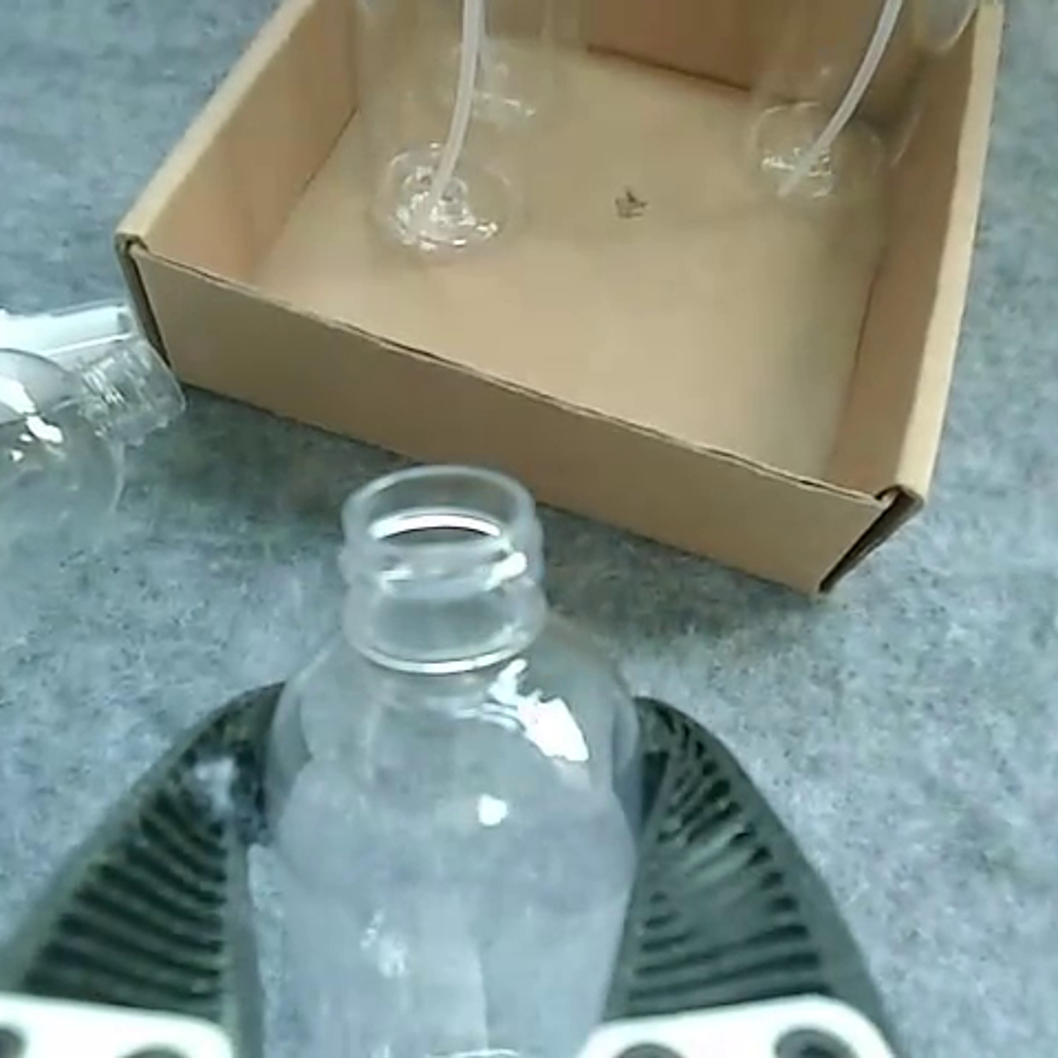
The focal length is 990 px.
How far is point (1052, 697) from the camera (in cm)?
19.7
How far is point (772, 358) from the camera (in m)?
0.23
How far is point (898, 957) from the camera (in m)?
0.17
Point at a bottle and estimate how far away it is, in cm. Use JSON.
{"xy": [452, 794], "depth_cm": 10.6}
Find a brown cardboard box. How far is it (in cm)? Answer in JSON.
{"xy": [713, 373], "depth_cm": 22.9}
